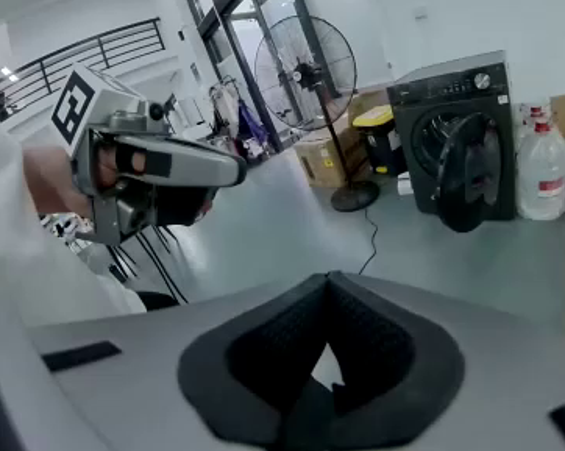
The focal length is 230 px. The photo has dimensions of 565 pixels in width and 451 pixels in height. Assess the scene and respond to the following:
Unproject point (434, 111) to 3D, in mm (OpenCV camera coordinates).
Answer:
(702, -500, 854)

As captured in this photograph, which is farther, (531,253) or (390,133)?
(390,133)

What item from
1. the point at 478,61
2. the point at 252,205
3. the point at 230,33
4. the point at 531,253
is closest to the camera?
the point at 478,61

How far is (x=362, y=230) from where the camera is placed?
1.55 m

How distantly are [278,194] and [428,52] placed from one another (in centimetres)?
196.8

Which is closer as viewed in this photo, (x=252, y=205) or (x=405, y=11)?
(x=405, y=11)

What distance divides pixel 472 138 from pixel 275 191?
2.10 metres

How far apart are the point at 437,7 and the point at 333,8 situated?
122.3 centimetres

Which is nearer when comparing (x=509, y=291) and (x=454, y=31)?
(x=509, y=291)

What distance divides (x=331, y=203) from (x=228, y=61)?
3.41m

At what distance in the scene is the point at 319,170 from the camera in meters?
2.14

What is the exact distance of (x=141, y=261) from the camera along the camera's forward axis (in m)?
2.65

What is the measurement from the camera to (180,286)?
1.99m

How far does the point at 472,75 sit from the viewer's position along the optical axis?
2.045 ft

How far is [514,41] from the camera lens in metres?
0.69

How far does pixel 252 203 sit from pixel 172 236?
40.23 inches

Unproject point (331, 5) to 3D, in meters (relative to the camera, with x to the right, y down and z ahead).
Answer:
(0.425, -2.186, 1.667)

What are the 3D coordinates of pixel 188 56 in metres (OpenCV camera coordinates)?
(-2.127, -3.329, 4.009)

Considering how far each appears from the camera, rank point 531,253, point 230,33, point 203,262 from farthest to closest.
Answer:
point 230,33
point 203,262
point 531,253

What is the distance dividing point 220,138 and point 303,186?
2.42 meters

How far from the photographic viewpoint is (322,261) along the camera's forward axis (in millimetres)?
1532

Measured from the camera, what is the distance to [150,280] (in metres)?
2.27

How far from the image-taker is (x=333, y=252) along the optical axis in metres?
1.54
